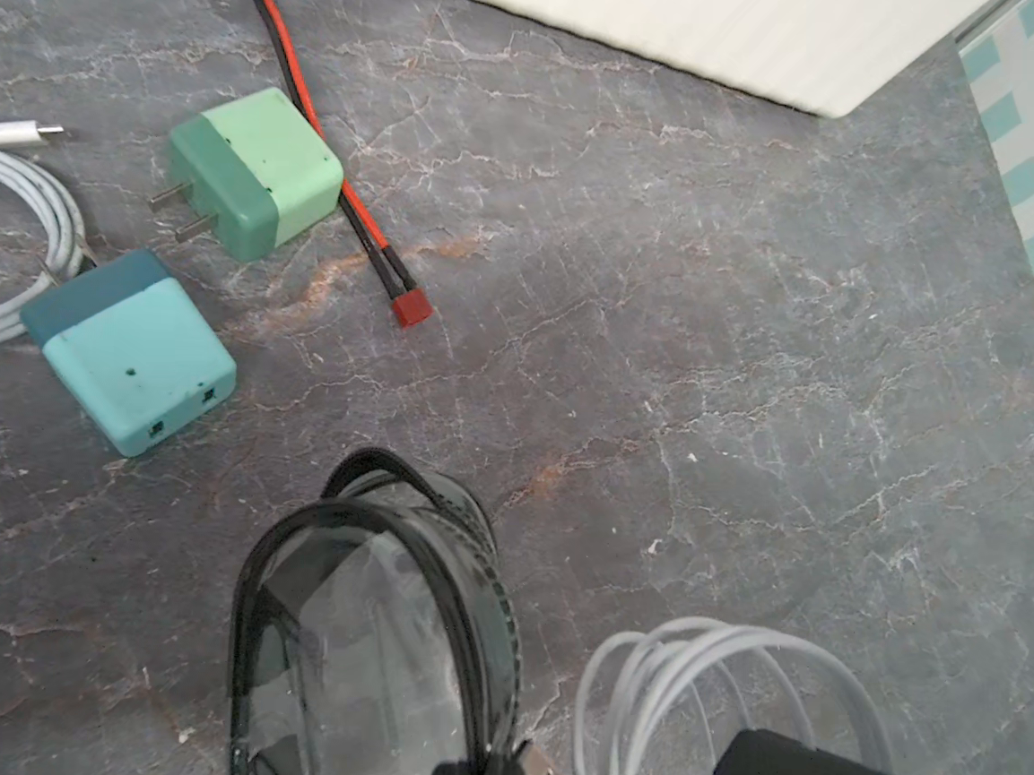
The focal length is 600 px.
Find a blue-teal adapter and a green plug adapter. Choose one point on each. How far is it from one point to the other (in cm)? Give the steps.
Blue-teal adapter: pixel (132, 356), depth ≈ 17.4 cm
Green plug adapter: pixel (253, 172), depth ≈ 20.3 cm
Difference across the image ≈ 6.7 cm
Depth difference = 20.3 - 17.4 = 2.9 cm
Distance = √(difference across the image² + depth difference²) = √(6.7² + 2.9²) = 7.3 cm
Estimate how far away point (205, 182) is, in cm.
19.8
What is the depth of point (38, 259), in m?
0.196
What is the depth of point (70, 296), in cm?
17.2
